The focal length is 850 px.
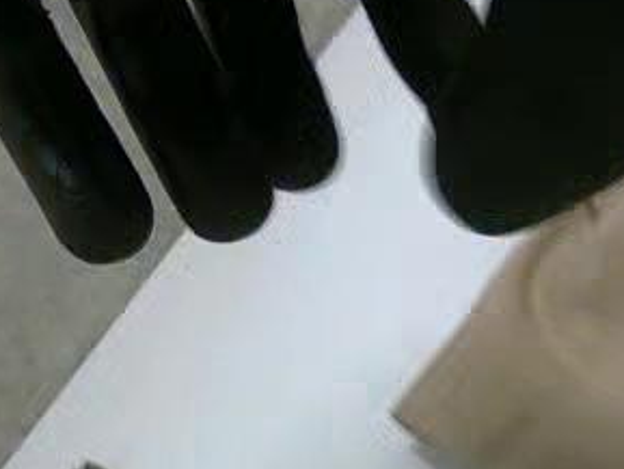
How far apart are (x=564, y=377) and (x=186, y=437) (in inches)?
9.41

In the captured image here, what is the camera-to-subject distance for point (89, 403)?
562 mm

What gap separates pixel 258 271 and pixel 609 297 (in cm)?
28.0

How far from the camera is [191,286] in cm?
57.5

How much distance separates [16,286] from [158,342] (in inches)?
5.38

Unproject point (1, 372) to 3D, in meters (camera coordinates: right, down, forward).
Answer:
(-0.224, 0.100, 0.615)

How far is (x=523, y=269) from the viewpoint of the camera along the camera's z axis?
31.7 cm

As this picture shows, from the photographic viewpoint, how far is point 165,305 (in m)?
0.581

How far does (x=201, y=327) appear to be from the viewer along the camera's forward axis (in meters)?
0.520

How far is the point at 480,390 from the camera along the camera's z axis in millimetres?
297

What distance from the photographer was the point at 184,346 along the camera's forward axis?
51.8 centimetres

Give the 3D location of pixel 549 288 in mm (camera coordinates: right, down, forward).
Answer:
(84, 19, 297)

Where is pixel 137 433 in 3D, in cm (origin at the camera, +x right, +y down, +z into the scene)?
(-10.0, 11.4, 48.6)

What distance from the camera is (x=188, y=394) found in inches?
18.61

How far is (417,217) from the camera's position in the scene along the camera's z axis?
436 millimetres
